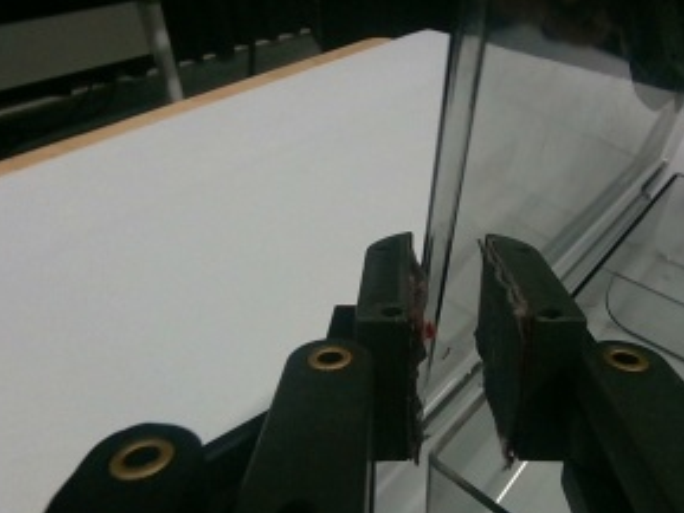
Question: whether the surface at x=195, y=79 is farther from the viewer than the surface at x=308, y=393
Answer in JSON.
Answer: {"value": true}

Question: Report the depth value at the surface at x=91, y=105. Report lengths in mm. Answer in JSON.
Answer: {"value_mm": 2066}

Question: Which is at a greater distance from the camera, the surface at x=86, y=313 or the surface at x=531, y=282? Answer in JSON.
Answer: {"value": "surface at x=86, y=313"}

